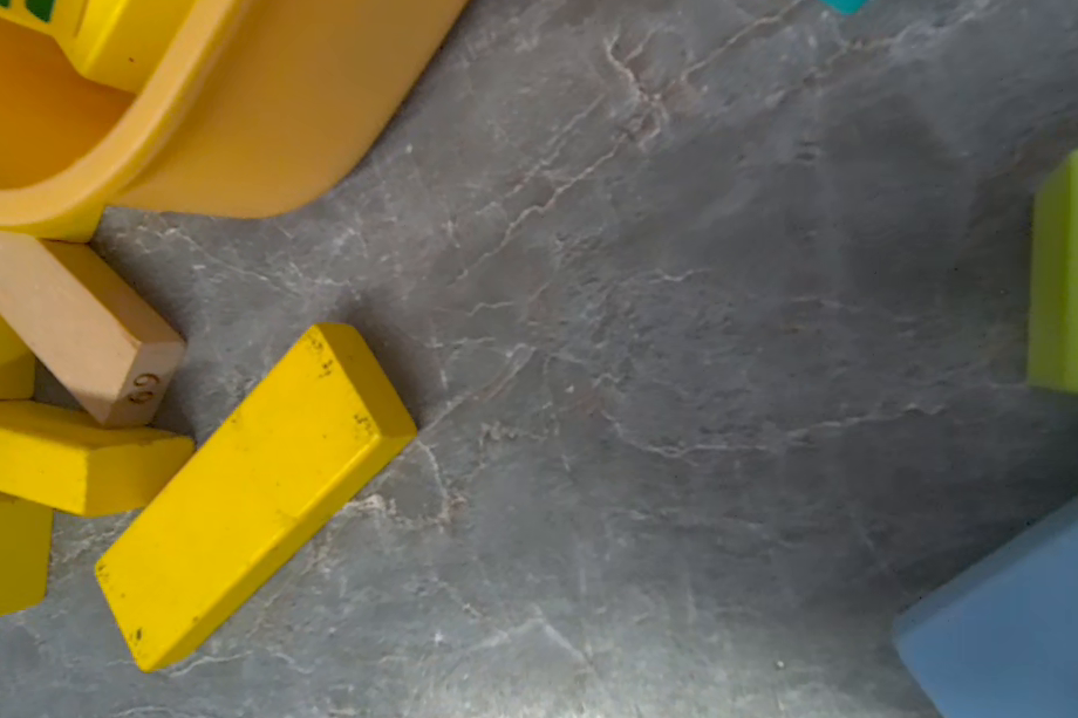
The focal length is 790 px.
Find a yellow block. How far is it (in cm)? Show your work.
Location: (319, 426)
Edges: (201, 450), (297, 550)
Apparent span = √((297 - 201)² + (550 - 450)²) = 139 px
True span ≈ 3.2 cm
Depth = focal length × true span / apparent span = 790 × 3.2 / 139 = 18.2 cm
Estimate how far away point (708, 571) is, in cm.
15.1
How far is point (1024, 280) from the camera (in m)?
0.13
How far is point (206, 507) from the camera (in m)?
0.18
